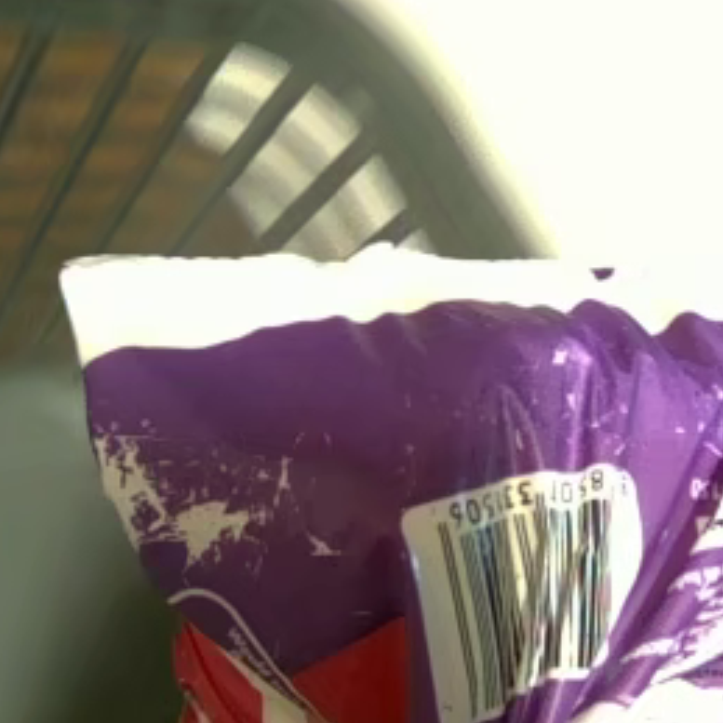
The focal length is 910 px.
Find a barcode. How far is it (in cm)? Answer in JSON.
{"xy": [528, 545], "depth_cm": 9.1}
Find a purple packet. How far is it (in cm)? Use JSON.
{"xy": [665, 498], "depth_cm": 10.2}
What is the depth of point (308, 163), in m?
0.368
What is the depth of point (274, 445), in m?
0.096
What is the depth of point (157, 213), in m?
0.391
